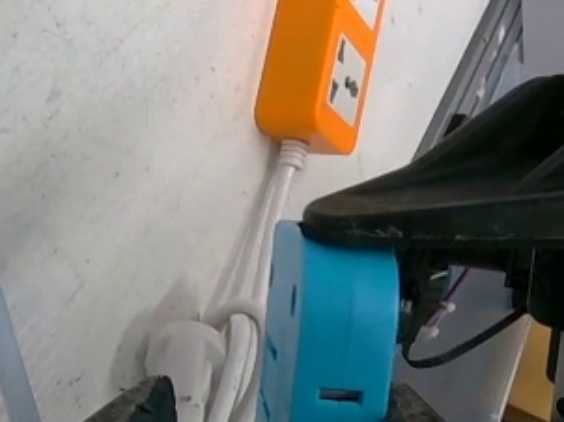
Question: Estimate the distance from the camera to the spot at column 398, row 152.
Answer: 51.6 cm

Question: Need the camera-distance difference: the spot at column 176, row 355 minus the spot at column 383, row 323.
Answer: 15.5 cm

Question: What's the depth to the spot at column 103, row 185?
Answer: 26.2 cm

Question: The spot at column 170, row 409 is how far from the camera?
Answer: 14.5 cm

Question: farther from camera: the spot at column 490, row 208 or the spot at column 111, row 137?
Answer: the spot at column 111, row 137

Question: what is distance between the spot at column 103, row 185 and the spot at column 490, row 208
Answer: 17.1 cm

